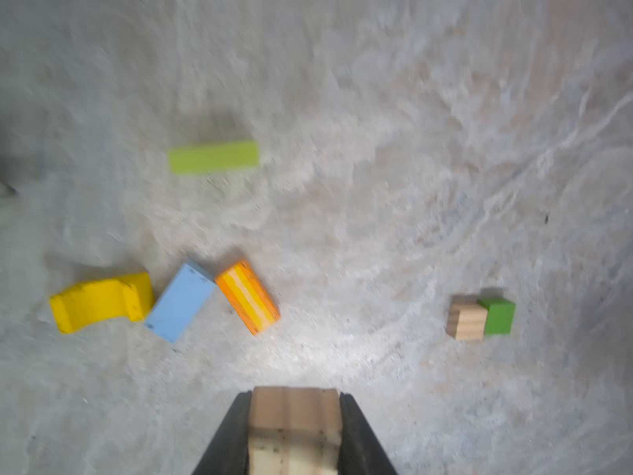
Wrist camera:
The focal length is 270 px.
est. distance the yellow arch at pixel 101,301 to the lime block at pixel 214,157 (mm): 138
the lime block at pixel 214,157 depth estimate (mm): 176
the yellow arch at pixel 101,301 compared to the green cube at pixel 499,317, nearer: yellow arch
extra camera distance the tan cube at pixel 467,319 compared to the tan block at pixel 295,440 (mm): 195
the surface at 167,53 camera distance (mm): 186
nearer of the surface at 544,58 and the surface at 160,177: surface at 160,177
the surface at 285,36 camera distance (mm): 204
